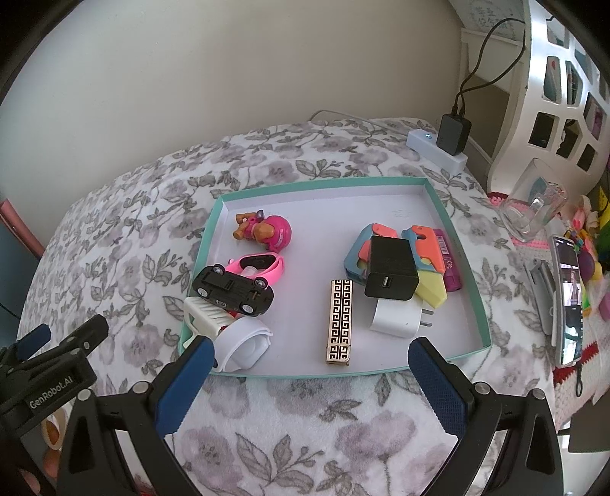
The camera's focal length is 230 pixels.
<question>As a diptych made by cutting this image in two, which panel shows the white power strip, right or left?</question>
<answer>right</answer>
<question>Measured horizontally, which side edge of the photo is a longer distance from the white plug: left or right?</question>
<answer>left</answer>
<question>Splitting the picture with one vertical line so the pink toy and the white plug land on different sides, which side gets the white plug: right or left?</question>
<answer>right</answer>
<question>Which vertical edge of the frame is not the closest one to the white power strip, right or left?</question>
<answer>left</answer>
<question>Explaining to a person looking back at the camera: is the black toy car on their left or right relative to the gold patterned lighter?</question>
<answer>right</answer>
